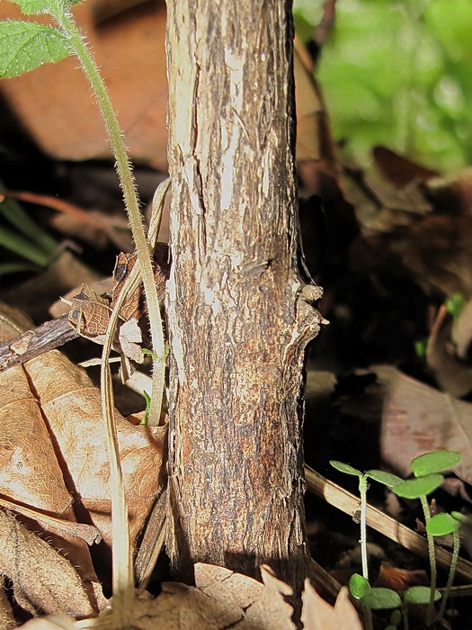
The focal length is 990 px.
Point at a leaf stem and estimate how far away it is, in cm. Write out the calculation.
Pixel: (127, 196)
Opposite edges: (58, 5), (155, 423)
Span in the image = sqrt((155 - 58)^2 + (423 - 5)^2) = 429 px
True span: about 7.1 cm
Depth = focal length * true span / span in the image = 990 * 7.1 / 429 = 16.4 cm
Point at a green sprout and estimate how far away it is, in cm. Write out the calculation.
Pixel: (421, 491)
Opposite edges: (428, 454), (428, 626)
Span in the image = 626 - 454 = 172 px
True span: about 2.9 cm
Depth = focal length * true span / span in the image = 990 * 2.9 / 172 = 16.7 cm
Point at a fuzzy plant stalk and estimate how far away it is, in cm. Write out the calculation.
Pixel: (431, 559)
Opposite edges: (424, 495), (430, 625)
Span in the image = sqrt((430 - 424)^2 + (625 - 495)^2) = 130 px
True span: about 2.2 cm
Depth = focal length * true span / span in the image = 990 * 2.2 / 130 = 16.8 cm
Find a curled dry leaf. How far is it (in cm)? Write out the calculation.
Pixel: (90, 442)
Opposite edges: (40, 357), (144, 521)
Span in the image = sqrt((144 - 40)^2 + (521 - 357)^2) = 194 px
True span: about 3.5 cm
Depth = focal length * true span / span in the image = 990 * 3.5 / 194 = 17.9 cm
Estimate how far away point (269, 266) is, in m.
0.155
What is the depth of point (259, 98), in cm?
14.7
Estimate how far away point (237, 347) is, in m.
0.159
